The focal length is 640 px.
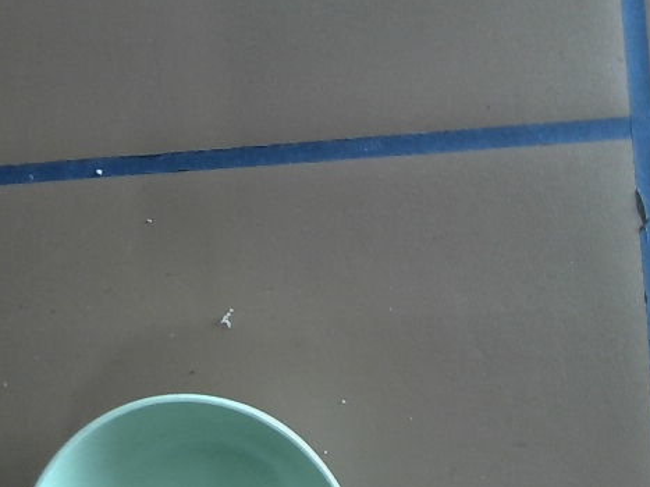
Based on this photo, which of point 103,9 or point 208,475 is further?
point 103,9

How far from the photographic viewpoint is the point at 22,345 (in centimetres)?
30.2

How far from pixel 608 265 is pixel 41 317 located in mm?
262

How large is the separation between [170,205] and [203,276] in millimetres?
38

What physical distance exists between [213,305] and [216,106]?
9.4 cm

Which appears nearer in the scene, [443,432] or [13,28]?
[443,432]

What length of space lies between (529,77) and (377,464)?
187mm

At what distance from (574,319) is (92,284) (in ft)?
0.725

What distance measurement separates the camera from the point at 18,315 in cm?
30.3

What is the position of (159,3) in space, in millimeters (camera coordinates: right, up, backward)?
(-80, 117, -308)

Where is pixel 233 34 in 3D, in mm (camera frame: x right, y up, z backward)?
(-44, 100, -306)

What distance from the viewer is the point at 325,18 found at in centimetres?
30.4

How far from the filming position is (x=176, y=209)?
302 mm

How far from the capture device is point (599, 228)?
29.2 centimetres

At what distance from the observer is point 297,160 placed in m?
0.300

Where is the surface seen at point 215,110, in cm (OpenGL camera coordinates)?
(-5.2, 6.3, -30.4)

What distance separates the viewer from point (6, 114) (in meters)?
0.309

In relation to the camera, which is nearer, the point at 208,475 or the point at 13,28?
the point at 208,475

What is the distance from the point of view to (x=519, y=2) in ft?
0.983

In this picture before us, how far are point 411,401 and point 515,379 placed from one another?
4.7 centimetres

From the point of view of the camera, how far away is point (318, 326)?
29.5 cm
